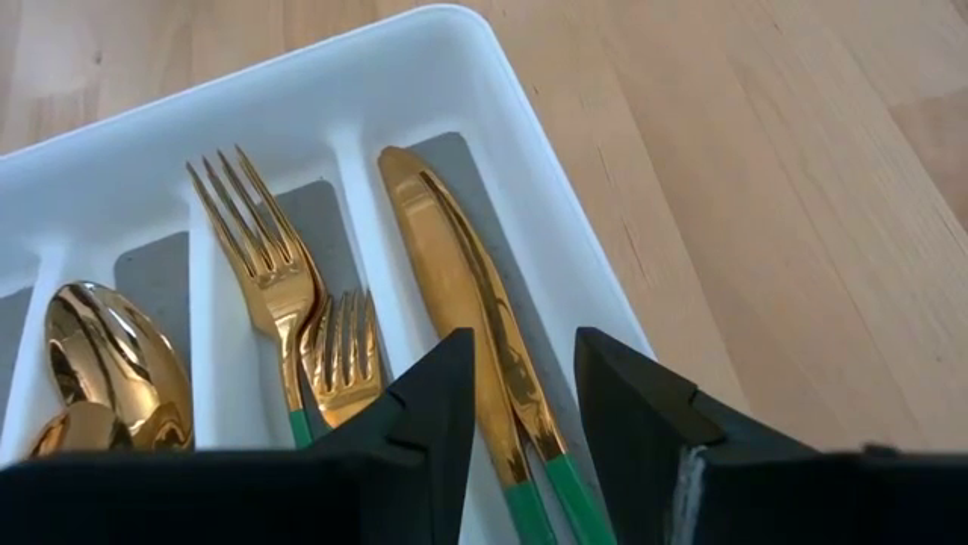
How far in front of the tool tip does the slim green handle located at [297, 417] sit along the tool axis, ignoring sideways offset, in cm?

Around 3.8 centimeters to go.

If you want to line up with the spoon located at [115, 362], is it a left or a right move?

Pretty sure it's left.

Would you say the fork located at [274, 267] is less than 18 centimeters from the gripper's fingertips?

yes

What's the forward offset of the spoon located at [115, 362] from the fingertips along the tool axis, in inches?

1.4 inches forward.

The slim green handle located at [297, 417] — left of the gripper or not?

yes

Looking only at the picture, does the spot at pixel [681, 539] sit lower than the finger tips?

Yes.

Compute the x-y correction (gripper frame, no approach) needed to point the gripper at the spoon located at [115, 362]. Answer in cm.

Move 12.5 centimeters left and 2.4 centimeters down.

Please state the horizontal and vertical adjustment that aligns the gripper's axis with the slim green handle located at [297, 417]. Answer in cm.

You'd move 7.1 centimeters left and 4.5 centimeters down.

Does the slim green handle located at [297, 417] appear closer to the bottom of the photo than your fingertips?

Yes.

